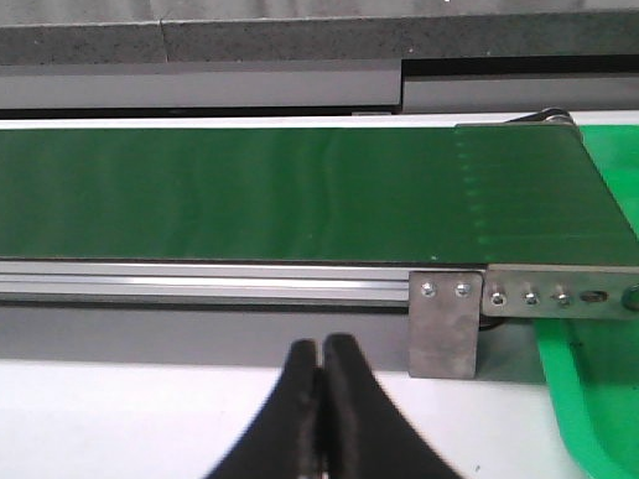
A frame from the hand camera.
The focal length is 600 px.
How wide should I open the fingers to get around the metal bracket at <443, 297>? 0.032 m.
